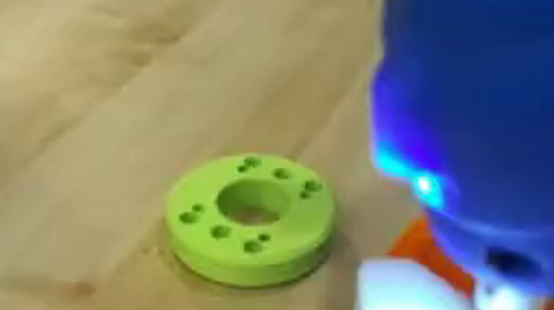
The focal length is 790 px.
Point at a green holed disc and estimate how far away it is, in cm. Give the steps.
Pixel: (251, 206)
Edge pixels: (166, 221), (334, 221)
Size in the image = 334 − 166 = 168 px
Real size ≈ 8.4 cm
Distance = focal length × real size ÷ size in the image = 790 × 8.4 ÷ 168 = 39.5 cm
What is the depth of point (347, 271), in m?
0.404
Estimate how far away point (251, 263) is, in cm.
37.6
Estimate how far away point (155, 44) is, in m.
0.581
